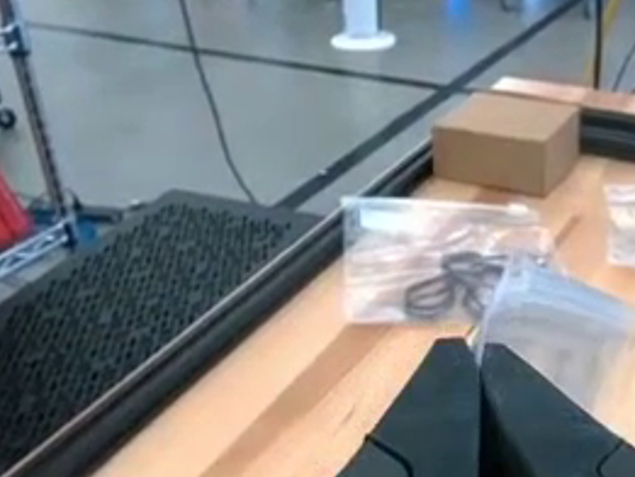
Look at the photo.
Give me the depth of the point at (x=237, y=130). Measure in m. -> about 3.01 meters
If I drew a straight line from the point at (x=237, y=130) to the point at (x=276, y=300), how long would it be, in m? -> about 2.50 meters
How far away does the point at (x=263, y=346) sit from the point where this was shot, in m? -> about 0.52 meters
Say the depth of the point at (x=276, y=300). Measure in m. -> about 0.56 meters
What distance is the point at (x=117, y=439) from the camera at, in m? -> about 0.45 meters
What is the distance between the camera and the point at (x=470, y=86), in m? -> about 3.24 meters
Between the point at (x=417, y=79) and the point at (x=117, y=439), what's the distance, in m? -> about 3.08 meters
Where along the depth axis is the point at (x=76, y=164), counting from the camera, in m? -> about 2.84 meters
